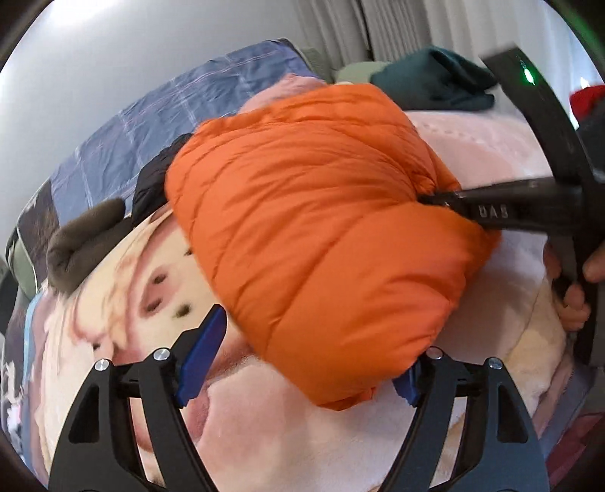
Determine whether the blue plaid sheet at pixel [170, 125] is positioned farther from the camera than point [152, 250]. Write 1 for yes and 0 for no.

1

Let me know the depth of point [310, 408]. Use inches. Leave out the unit.

4.5

How far does the camera sit from the black garment at pixel [155, 182], in inches? Leave out the unit.

15.9

Next: point [120, 276] or point [216, 438], which is closer to the camera?

point [216, 438]

